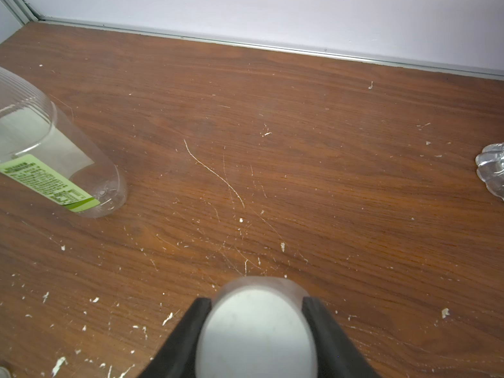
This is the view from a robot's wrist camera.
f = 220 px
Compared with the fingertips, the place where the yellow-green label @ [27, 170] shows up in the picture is higher.
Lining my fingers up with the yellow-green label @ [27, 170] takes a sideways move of 195 mm left.
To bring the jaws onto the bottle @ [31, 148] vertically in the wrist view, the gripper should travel 32 mm up.
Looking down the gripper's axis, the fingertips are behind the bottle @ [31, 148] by 112 mm.
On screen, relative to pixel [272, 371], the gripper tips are higher.
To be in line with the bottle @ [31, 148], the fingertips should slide 184 mm left.
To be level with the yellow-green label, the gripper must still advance 111 mm.
